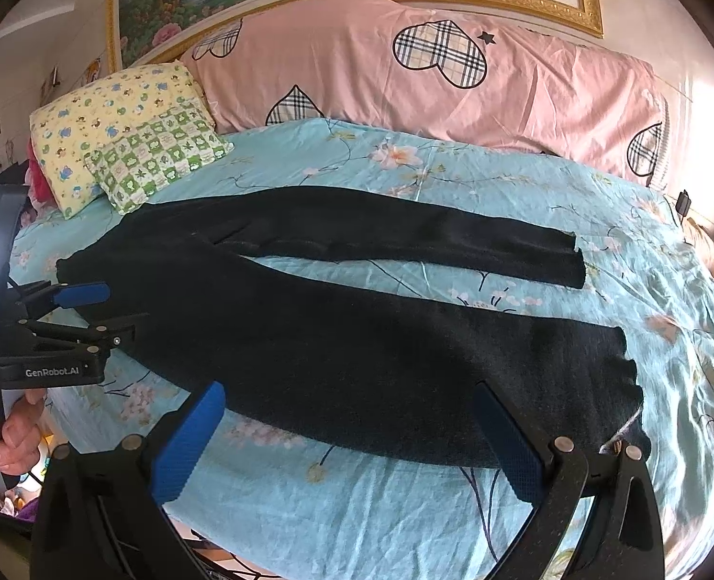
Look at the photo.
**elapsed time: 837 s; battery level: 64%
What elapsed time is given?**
837 s

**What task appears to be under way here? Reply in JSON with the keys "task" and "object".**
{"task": "handling a garment laid flat, probably to fold it", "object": "black pants"}

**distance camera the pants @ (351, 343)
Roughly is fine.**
193mm

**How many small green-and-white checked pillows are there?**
Just one

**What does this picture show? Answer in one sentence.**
A pair of black pants lies spread out on a light blue floral bedspread, with pillows behind it and black grippers with blue pads in the foreground.

